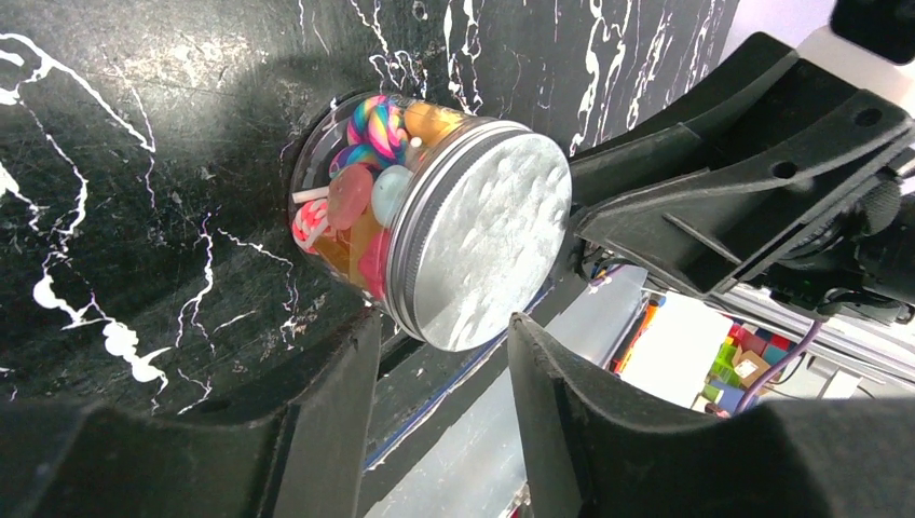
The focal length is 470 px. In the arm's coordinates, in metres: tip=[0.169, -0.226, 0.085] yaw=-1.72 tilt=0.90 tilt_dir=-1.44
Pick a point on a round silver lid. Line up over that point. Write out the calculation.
Round silver lid: pixel (478, 253)
Spot straight below the gripper: (438, 317)
Error right in the picture: about 0.019 m
Error up in the picture: about 0.015 m
Picture right, in the arm's axes = (cos(yaw), sin(yaw)) = (cos(-1.72), sin(-1.72)) = (-0.149, -0.989)
Picture up, in the arm's axes = (-sin(yaw), cos(yaw)) = (0.989, -0.149)
Move = error right * picture right + error up * picture up = 0.019 * (-0.149, -0.989) + 0.015 * (0.989, -0.149) = (0.012, -0.021) m
Target = tip + move = (0.169, -0.226) + (0.012, -0.021) = (0.181, -0.247) m
Length of the move = sqrt(0.012^2 + (-0.021)^2) = 0.024 m
Already lined up (within 0.02 m)? 0.024 >= 0.02, so no
